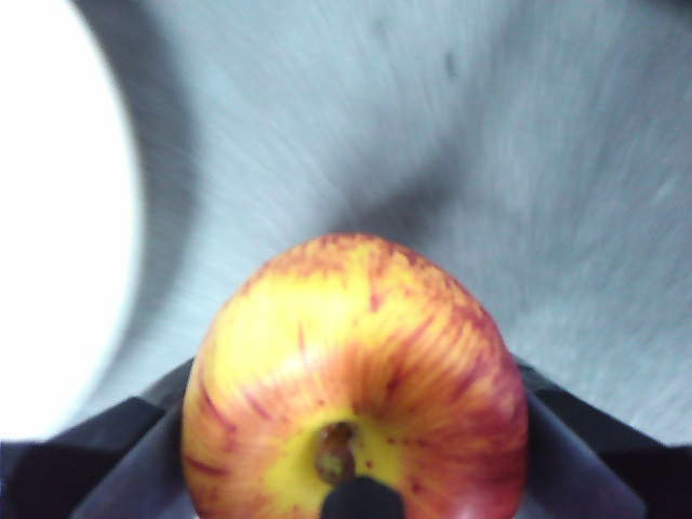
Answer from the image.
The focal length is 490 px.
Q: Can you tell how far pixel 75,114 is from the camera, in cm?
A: 15.0 centimeters.
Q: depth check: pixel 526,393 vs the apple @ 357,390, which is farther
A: Pixel 526,393.
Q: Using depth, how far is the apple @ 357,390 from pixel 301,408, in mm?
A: 9 millimeters.
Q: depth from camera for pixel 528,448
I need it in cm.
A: 9.2 centimeters.
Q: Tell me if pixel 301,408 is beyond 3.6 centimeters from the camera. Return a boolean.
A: True
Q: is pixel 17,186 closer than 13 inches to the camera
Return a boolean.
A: True
